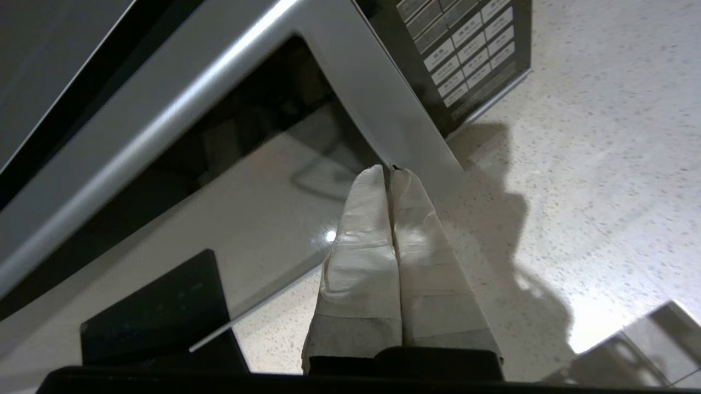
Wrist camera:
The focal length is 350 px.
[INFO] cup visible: No.
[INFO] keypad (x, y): 465,43
